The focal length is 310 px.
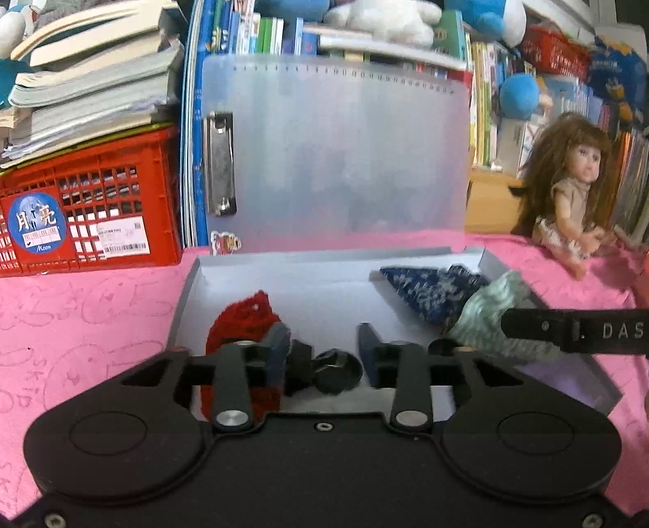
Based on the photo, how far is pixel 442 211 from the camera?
0.379 meters

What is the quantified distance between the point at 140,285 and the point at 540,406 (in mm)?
321

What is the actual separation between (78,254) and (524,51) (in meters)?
0.827

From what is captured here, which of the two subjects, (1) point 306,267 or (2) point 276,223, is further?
(2) point 276,223

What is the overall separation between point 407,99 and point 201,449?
0.364 metres

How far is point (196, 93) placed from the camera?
24.9 centimetres

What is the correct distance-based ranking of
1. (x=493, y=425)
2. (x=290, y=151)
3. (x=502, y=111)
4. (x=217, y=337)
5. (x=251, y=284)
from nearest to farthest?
(x=493, y=425), (x=217, y=337), (x=251, y=284), (x=290, y=151), (x=502, y=111)

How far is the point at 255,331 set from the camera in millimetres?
172

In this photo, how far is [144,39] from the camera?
18.6 centimetres

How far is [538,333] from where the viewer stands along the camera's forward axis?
13.9 cm

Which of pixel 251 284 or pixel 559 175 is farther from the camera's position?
pixel 559 175

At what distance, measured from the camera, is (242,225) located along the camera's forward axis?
0.983 feet

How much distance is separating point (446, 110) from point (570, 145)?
0.757ft

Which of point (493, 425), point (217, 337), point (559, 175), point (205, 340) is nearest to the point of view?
point (493, 425)

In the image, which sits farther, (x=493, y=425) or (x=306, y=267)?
(x=306, y=267)

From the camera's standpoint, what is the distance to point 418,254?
303 millimetres

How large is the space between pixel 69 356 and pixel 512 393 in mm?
283

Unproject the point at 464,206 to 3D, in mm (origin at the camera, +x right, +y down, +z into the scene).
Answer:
(192, -78, 383)

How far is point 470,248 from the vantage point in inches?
12.34

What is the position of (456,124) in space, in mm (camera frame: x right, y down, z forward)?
(168, -175, 333)

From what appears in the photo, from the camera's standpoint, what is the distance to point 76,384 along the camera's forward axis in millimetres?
158

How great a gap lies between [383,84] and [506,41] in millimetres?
327

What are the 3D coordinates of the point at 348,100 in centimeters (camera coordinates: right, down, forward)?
(2.6, -17.3, 29.1)
